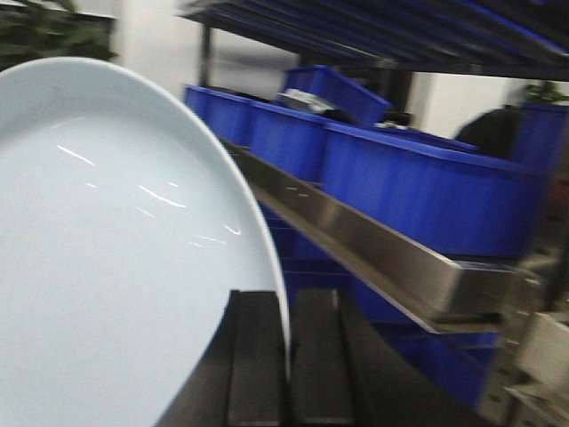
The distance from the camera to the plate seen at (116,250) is 17.0 centimetres.
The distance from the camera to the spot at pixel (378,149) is 80.4 centimetres.
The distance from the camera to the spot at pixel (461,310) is 65.2 centimetres.
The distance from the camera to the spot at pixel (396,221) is 74.9 centimetres.
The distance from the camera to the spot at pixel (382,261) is 74.7 centimetres.
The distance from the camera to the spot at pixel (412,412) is 6.8 centimetres.
